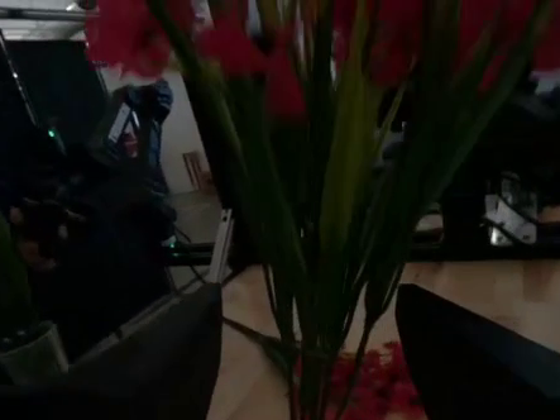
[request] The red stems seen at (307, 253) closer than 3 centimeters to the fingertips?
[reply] Yep.
